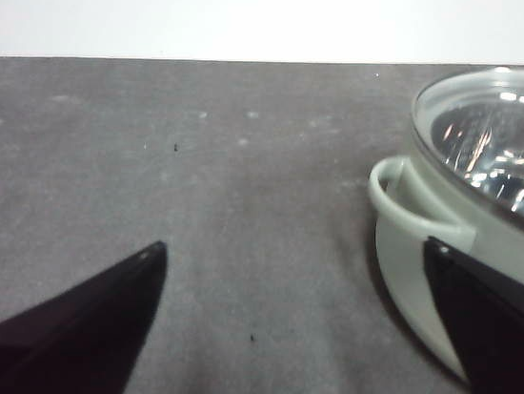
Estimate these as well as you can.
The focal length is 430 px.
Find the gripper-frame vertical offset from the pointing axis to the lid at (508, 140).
4.0 cm down.
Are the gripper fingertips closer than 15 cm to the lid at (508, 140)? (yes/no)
No.
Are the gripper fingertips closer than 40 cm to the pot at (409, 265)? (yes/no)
Yes.
